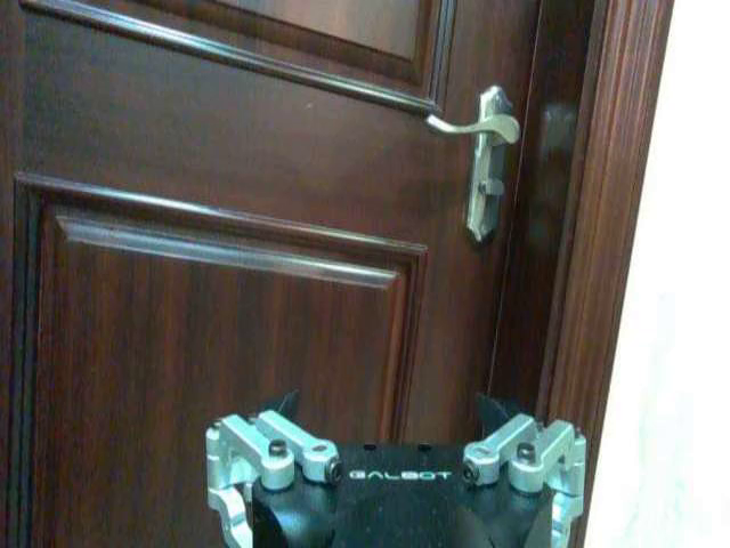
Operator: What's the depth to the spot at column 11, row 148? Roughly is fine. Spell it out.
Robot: Three hundred sixty-six millimetres.
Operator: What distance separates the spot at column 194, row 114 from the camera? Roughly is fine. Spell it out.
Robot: Three hundred ninety-nine millimetres.
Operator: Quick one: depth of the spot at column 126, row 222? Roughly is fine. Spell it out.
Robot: Three hundred ninety-seven millimetres.
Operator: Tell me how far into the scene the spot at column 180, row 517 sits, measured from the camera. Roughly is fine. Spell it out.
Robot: Four hundred forty-six millimetres.
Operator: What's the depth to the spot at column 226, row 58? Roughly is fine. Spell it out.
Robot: Three hundred ninety-nine millimetres.
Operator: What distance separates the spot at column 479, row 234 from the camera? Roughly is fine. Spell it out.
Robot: Four hundred seventy-six millimetres.
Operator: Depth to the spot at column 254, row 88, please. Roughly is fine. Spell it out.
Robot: Four hundred nine millimetres.
